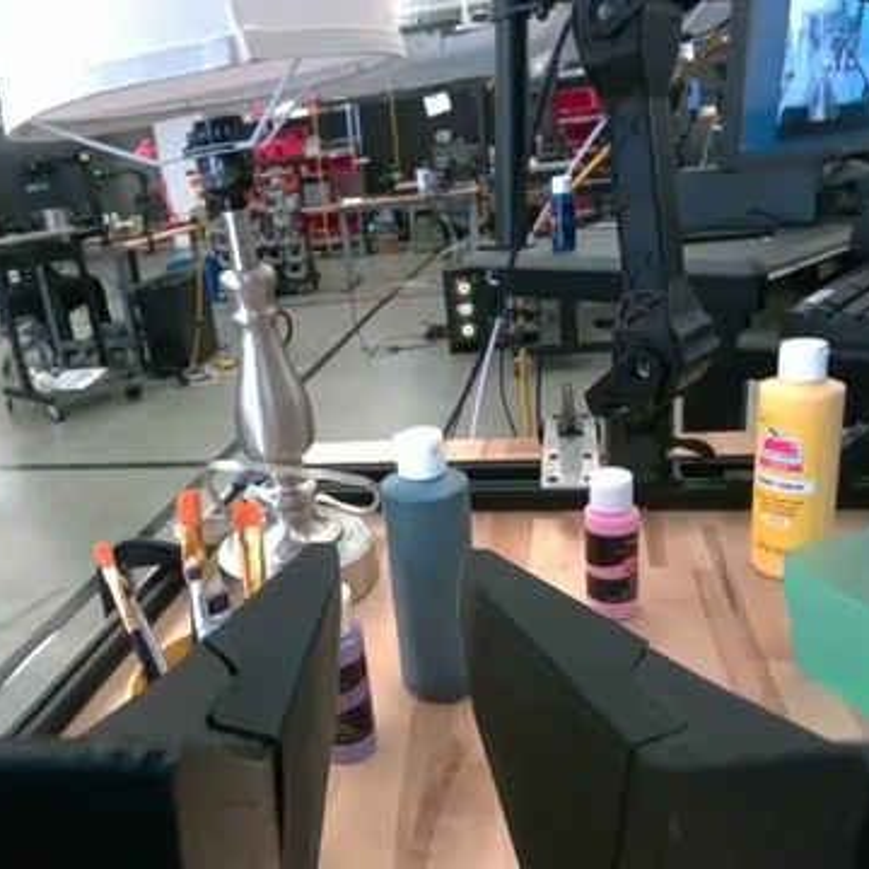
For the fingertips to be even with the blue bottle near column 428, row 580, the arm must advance 29.0 centimetres.
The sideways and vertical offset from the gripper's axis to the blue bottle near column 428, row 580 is 4.5 centimetres to the right and 16.8 centimetres down.
